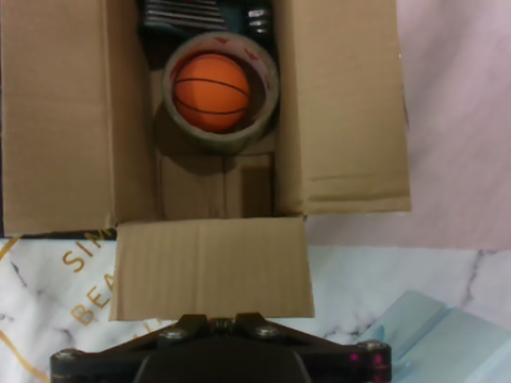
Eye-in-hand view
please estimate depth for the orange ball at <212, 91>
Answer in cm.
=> 35.5 centimetres.
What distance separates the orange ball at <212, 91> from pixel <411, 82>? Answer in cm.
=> Straight line: 18.3 centimetres.
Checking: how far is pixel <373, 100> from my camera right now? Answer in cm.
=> Approximately 25.9 centimetres.
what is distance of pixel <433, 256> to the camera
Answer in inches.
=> The depth is 16.4 inches.
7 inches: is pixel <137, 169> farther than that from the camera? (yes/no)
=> yes
